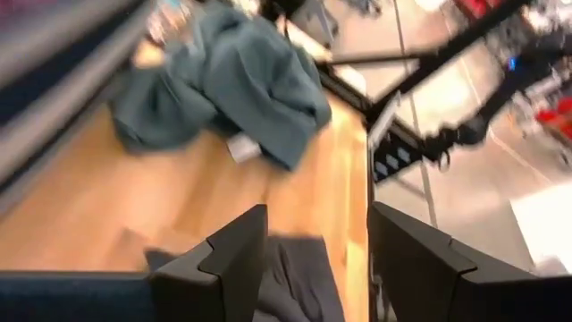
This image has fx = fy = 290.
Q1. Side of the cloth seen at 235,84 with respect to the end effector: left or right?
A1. Left.

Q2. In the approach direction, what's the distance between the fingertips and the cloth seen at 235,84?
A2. ~35.1 centimetres.

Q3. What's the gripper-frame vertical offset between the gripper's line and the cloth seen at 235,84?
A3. Up by 1.8 centimetres.

